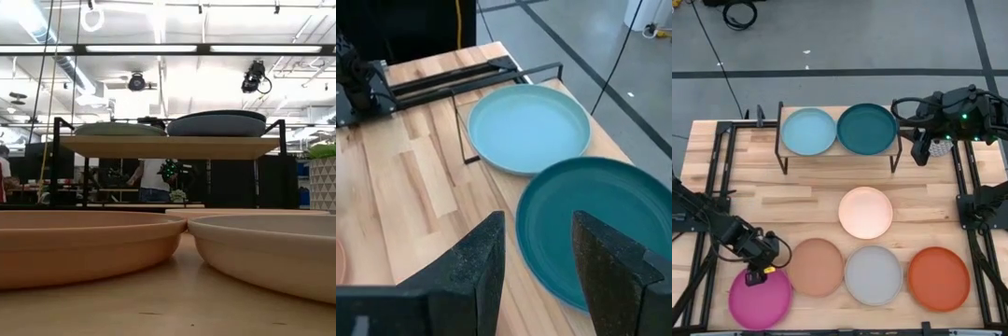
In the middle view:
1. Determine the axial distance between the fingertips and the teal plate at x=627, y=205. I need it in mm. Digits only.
235
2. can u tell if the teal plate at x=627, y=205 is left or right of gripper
right
